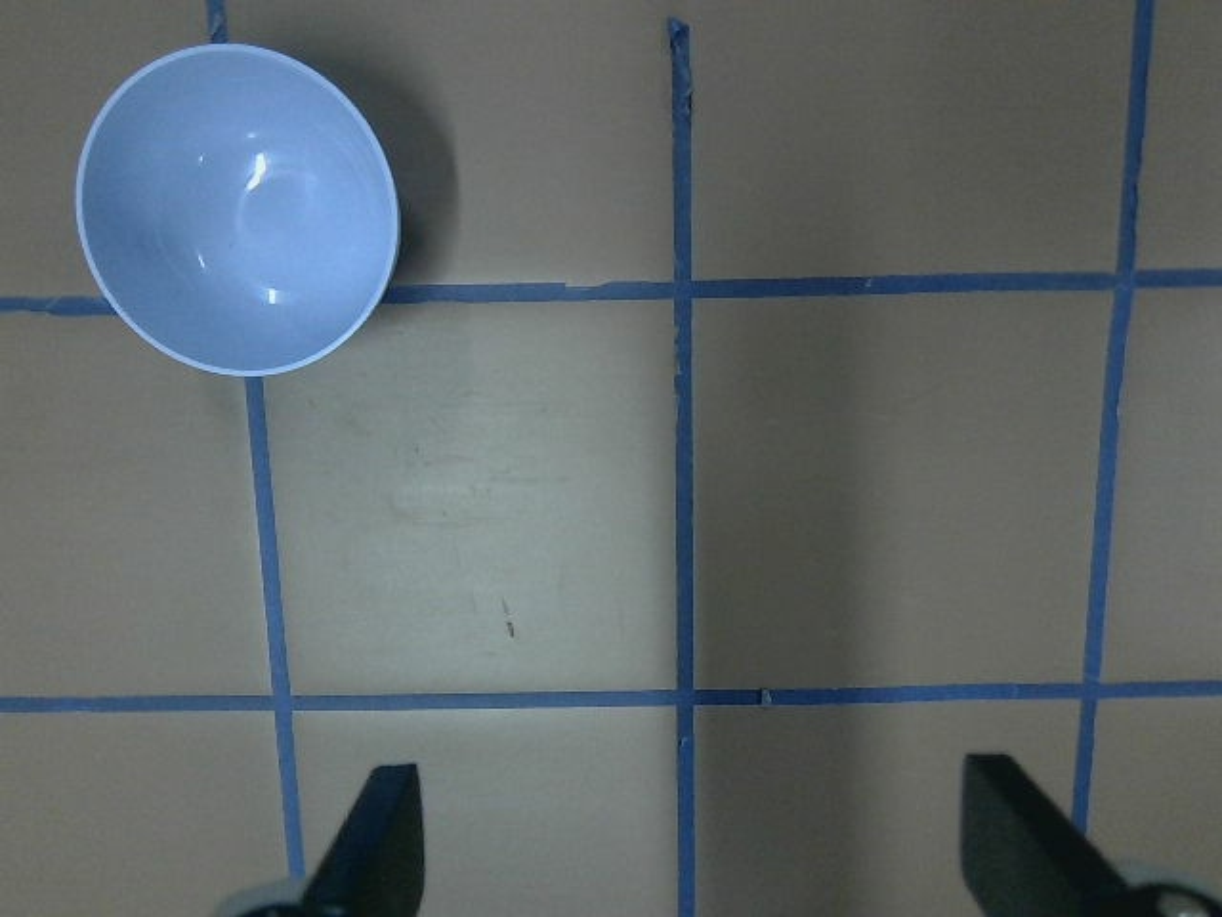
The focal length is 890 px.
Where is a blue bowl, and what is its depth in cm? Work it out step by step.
Location: (239, 205)
Edges: (126, 320), (347, 99)
Span in the image = sqrt((347 - 126)^2 + (320 - 99)^2) = 313 px
Physical span ≈ 14.8 cm
Depth = focal length * physical span / span in the image = 890 * 14.8 / 313 = 42.1 cm
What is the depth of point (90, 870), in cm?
55.1
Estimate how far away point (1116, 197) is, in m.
0.474
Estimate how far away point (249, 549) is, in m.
0.512
